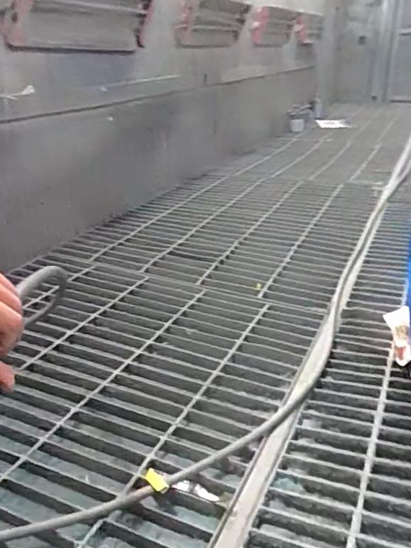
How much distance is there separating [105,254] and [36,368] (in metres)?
0.588

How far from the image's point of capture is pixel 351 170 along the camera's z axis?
281.4 centimetres

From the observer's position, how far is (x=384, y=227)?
1.723 meters

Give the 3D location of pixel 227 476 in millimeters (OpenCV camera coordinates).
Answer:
(36, 326, 776)

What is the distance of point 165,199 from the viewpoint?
208.0cm

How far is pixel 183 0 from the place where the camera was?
196.0 cm

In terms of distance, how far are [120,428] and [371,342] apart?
1.993 ft

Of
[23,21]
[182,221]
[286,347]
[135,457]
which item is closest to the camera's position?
[135,457]

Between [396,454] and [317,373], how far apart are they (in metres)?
0.256

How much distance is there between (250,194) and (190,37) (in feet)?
2.276

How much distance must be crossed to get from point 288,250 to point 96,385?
87.7 cm

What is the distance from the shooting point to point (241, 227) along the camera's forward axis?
1770 mm

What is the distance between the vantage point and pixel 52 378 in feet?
3.248

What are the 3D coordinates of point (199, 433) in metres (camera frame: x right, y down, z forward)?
(-0.011, 0.282, 0.857)

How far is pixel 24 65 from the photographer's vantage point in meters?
1.277

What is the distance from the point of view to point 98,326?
1191mm

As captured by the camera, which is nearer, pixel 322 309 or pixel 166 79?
pixel 322 309

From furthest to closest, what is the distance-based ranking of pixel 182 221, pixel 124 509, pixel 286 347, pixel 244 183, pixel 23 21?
1. pixel 244 183
2. pixel 182 221
3. pixel 23 21
4. pixel 286 347
5. pixel 124 509

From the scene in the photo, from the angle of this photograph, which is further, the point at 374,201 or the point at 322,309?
the point at 374,201

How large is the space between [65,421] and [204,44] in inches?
75.62

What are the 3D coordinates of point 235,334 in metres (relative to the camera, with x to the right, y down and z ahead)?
(0.070, 0.142, 1.152)

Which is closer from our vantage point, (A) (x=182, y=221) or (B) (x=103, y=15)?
(B) (x=103, y=15)

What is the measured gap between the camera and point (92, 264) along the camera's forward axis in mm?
1482
